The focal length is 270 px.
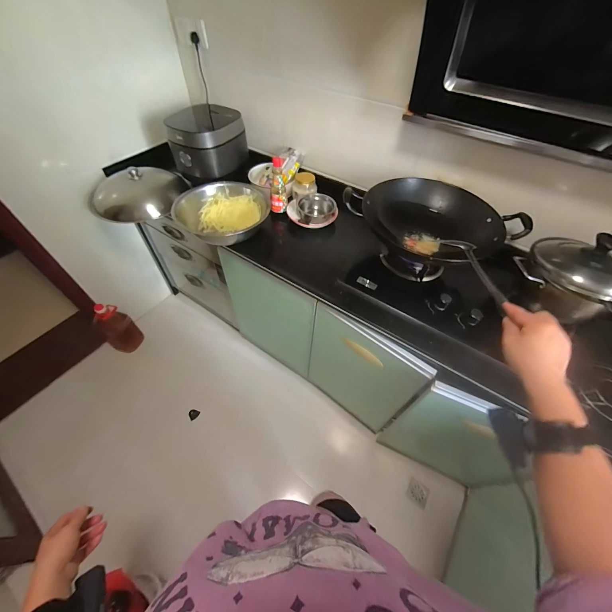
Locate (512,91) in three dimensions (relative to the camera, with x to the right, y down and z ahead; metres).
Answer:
(0.552, -0.572, 0.728)

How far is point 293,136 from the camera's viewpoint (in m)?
1.290

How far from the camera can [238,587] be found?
23.3cm

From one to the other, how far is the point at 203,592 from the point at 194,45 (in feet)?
5.449

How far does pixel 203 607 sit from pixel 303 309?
1012 mm

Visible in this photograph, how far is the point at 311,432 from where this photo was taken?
1312 millimetres

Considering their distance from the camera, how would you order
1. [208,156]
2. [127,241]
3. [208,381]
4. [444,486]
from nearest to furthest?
[208,156]
[444,486]
[208,381]
[127,241]

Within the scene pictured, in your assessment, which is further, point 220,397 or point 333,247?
point 220,397

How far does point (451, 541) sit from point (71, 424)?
184.0 cm

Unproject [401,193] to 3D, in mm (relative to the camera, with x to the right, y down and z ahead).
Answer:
(326, -383, 929)

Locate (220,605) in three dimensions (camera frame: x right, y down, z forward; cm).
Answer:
(-7.0, 24.4, 22.2)

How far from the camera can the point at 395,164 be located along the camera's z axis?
1207 mm

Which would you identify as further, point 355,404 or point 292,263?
point 355,404

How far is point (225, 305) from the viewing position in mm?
1533

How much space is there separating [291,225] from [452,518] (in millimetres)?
1429

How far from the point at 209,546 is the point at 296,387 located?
42.38 inches

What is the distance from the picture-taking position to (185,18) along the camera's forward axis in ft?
3.548

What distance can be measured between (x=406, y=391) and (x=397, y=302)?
1.330 ft

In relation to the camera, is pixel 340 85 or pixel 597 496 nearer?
pixel 597 496

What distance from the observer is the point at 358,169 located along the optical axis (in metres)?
1.274

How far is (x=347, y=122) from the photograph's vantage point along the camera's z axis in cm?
121.1

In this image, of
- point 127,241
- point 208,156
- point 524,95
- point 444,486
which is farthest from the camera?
point 127,241

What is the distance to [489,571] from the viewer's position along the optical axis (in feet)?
2.524
